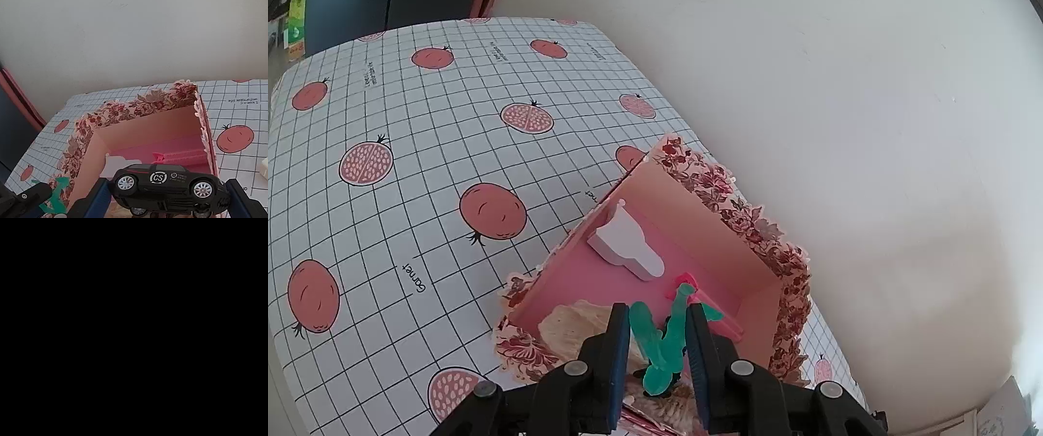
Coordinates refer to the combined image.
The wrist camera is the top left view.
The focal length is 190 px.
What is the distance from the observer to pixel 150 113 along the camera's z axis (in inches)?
13.32

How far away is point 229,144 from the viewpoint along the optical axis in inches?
11.73

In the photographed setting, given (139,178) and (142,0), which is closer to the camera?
(139,178)

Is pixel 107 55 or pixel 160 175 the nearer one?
pixel 160 175

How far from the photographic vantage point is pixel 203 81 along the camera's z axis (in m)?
0.530

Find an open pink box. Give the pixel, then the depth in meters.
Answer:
(150, 128), 0.354 meters

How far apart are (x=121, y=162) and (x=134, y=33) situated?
380mm

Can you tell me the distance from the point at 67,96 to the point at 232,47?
2.471ft

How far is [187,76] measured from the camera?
54.9 cm

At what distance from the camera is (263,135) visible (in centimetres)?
27.3

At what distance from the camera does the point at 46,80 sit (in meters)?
0.895

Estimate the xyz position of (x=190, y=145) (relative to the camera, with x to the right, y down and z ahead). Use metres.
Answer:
(0.100, 0.065, 0.324)

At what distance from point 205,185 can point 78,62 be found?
72.2 centimetres

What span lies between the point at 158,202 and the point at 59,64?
806 millimetres

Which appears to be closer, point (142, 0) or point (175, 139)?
point (175, 139)

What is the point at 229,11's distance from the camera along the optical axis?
14.76 inches

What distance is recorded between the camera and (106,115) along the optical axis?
34.9cm

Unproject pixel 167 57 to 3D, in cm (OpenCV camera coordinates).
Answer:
(9.6, -15.6, 54.4)

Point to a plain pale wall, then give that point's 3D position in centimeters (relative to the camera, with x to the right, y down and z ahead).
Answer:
[162,6], at (6.5, -27.8, 45.0)

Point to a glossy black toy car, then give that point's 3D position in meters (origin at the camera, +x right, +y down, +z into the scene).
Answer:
[168, 189], at (0.016, 0.039, 0.084)
